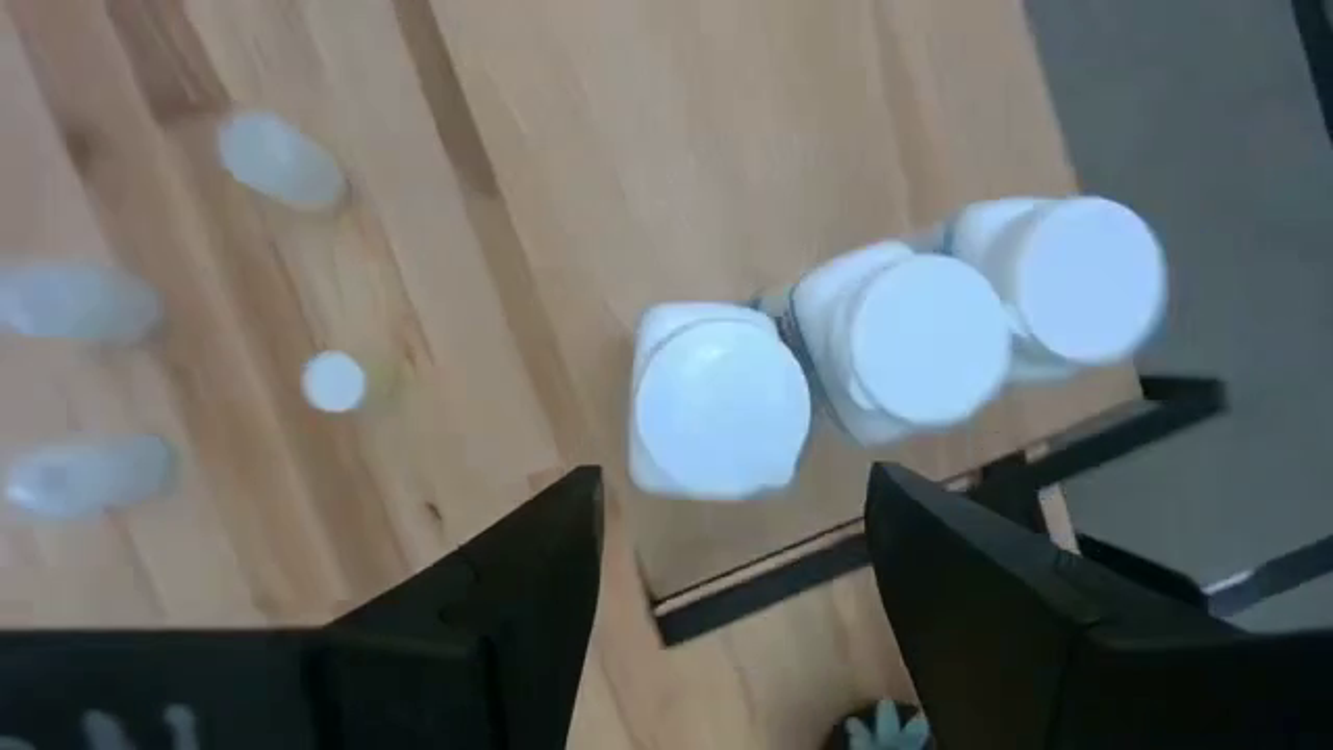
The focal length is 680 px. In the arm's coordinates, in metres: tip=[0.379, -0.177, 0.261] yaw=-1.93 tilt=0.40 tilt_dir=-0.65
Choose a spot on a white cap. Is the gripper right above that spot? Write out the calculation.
White cap: pixel (923, 336)
Spot straight below the gripper: (703, 469)
Offset right in the image ~ 0.055 m
Offset up in the image ~ 0.030 m
Image right, in the arm's axes = (cos(yaw), sin(yaw)) = (cos(-1.93), sin(-1.93)) = (-0.352, -0.936)
Image up, in the arm's axes = (-sin(yaw), cos(yaw)) = (0.936, -0.352)
Move = offset right * image right + offset up * image up = 0.055 * (-0.352, -0.936) + 0.030 * (0.936, -0.352) = (0.009, -0.062) m
New position = tip + move = (0.379, -0.177) + (0.009, -0.062) = (0.388, -0.239) m
Distance to move = sqrt(0.009**2 + (-0.062)**2) = 0.063 m
Lined up (within 0.02 m)? 0.063 >= 0.02, so no
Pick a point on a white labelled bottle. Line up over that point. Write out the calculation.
White labelled bottle: pixel (80, 301)
Spot straight below the gripper: (703, 469)
Offset right in the image ~ -0.245 m
Offset up in the image ~ 0.055 m
Image right, in the arm's axes = (cos(yaw), sin(yaw)) = (cos(-1.93), sin(-1.93)) = (-0.352, -0.936)
Image up, in the arm's axes = (-sin(yaw), cos(yaw)) = (0.936, -0.352)
Move = offset right * image right + offset up * image up = -0.245 * (-0.352, -0.936) + 0.055 * (0.936, -0.352) = (0.138, 0.210) m
New position = tip + move = (0.379, -0.177) + (0.138, 0.210) = (0.517, 0.033) m
Distance to move = sqrt(0.138**2 + 0.210**2) = 0.251 m
Lined up to begin with (within 0.02 m)? 0.251 >= 0.02, so no
